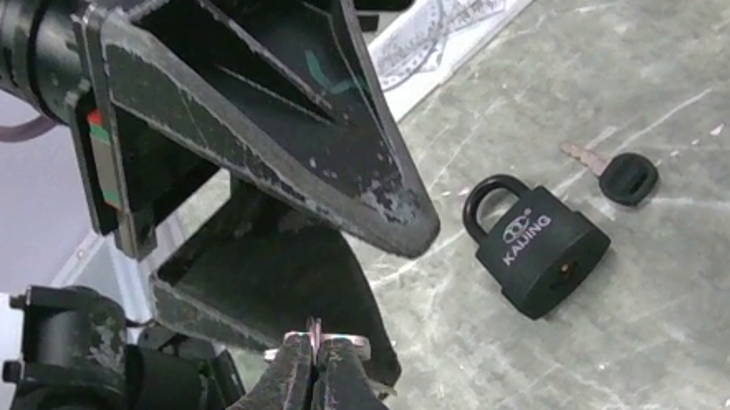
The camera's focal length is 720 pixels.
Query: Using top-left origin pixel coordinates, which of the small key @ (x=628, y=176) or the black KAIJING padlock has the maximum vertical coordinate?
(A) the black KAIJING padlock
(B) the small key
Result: A
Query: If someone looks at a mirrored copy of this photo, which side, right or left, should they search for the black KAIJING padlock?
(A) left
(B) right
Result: A
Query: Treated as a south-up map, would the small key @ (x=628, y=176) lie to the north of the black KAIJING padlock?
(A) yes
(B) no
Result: B
